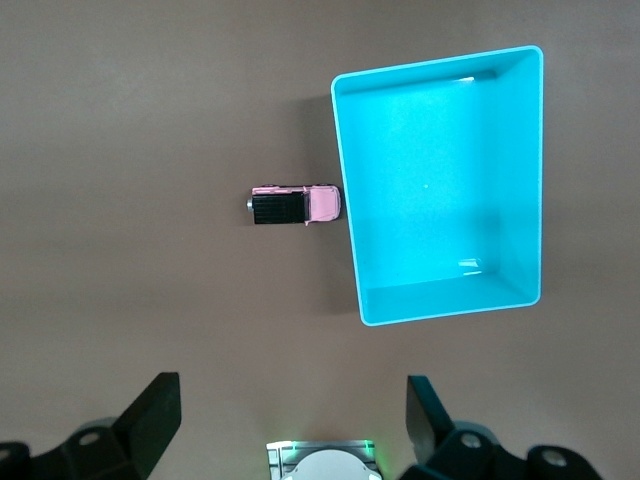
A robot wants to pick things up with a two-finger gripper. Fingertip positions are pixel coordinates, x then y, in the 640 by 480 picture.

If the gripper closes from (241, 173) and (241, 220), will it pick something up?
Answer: No

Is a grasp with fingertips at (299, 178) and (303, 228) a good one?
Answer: Yes

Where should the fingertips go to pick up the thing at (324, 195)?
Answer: [[295, 179], [297, 226]]

